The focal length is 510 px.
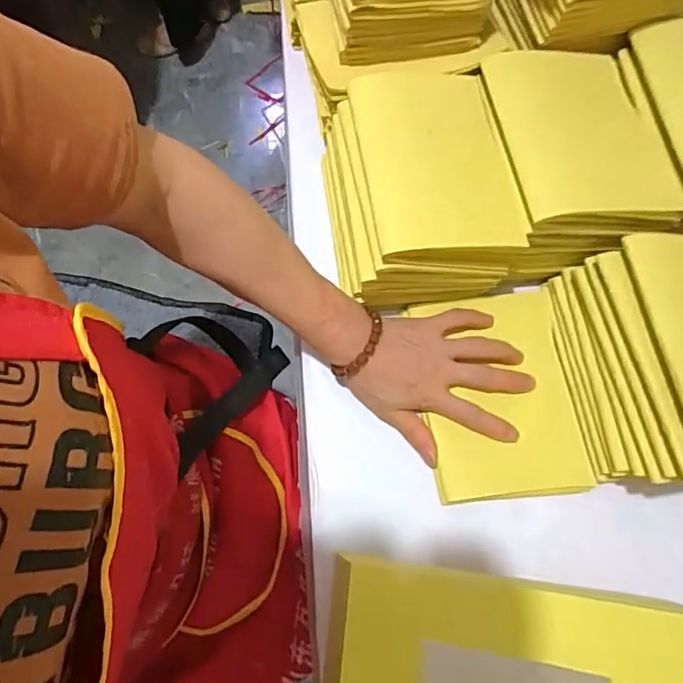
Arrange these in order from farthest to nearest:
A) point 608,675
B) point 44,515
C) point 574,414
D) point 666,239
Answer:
point 574,414, point 666,239, point 608,675, point 44,515

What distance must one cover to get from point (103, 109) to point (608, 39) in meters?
0.435

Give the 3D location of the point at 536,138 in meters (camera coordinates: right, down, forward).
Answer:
(0.173, -0.186, 0.481)

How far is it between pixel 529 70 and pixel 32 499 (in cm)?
47.5

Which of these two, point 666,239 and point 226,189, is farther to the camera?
point 666,239

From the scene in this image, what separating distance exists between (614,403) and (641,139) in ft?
0.741

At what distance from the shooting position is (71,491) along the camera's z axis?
0.575 feet

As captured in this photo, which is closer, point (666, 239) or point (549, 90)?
point (666, 239)

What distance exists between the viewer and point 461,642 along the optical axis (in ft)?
1.050

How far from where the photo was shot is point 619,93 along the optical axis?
446 mm

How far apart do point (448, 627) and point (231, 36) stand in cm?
183.5

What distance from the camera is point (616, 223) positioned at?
394mm

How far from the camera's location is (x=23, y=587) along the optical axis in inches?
6.54

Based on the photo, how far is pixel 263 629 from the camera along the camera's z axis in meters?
0.505

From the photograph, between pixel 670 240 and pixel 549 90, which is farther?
pixel 549 90

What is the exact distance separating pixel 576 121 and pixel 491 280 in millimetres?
170

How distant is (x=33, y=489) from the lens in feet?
0.539

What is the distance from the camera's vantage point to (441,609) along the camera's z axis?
33.1cm

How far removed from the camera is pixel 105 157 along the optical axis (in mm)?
238

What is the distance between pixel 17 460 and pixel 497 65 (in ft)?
1.511

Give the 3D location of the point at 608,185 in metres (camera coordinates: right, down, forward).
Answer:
(0.235, -0.142, 0.486)

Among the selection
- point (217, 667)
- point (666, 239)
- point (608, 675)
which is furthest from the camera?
point (217, 667)

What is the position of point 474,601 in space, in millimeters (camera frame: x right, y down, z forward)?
(76, 154, 332)
